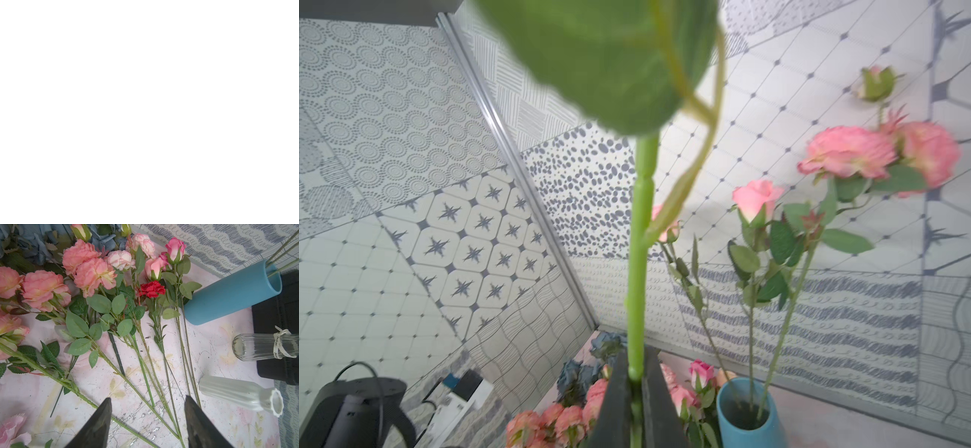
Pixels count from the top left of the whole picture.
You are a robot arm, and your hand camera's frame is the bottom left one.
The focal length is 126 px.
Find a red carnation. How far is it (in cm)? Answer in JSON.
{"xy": [152, 289], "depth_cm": 30.9}
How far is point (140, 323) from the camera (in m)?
0.324
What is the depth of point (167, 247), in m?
0.334
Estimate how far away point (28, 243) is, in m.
0.222
